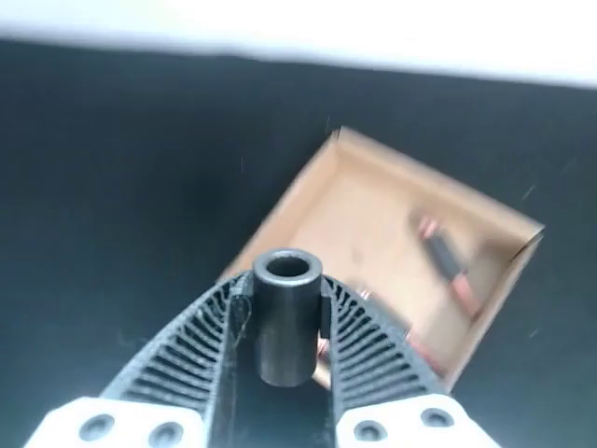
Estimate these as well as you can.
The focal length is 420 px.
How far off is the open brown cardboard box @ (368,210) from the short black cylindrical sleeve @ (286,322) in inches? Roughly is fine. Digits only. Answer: 10
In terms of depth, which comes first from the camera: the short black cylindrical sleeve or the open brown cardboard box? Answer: short black cylindrical sleeve
